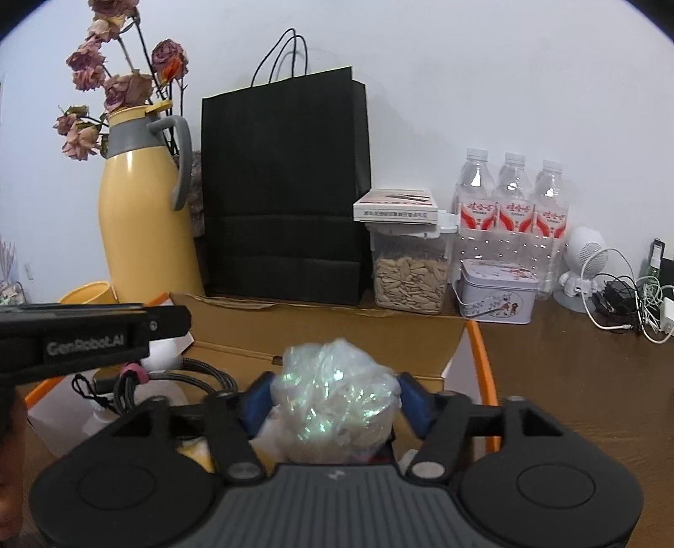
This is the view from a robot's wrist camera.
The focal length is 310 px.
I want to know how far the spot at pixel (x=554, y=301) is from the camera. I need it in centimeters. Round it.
43 cm
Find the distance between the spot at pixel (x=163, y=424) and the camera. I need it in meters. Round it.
0.07 m
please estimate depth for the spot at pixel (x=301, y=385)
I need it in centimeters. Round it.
12 cm
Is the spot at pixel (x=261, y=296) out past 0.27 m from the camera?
Yep
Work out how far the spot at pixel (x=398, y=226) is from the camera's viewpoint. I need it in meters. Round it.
0.36 m
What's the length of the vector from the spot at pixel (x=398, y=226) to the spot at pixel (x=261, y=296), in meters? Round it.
0.24 m
